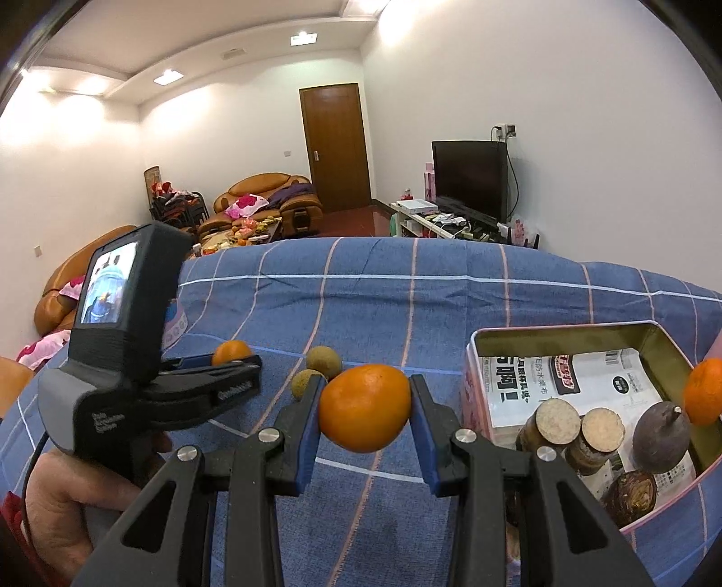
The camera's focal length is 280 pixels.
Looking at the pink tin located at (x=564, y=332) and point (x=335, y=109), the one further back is point (x=335, y=109).
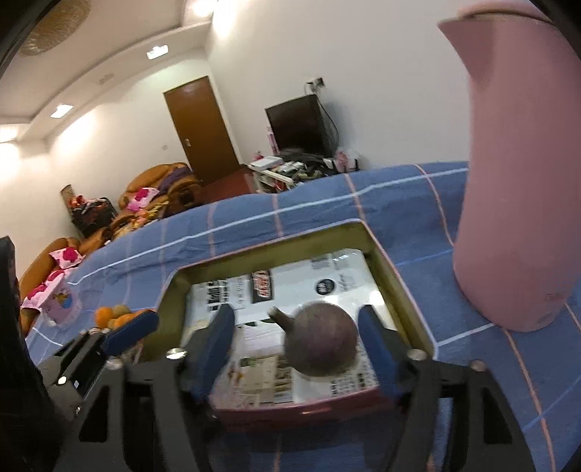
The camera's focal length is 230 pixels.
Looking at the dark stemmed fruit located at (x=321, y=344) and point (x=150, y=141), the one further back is point (x=150, y=141).
